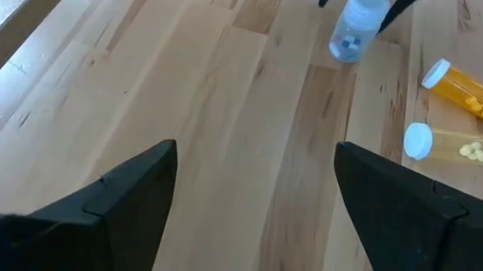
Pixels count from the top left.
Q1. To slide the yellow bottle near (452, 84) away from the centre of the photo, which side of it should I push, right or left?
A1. Left.

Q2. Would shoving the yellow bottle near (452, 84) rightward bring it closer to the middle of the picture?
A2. No.

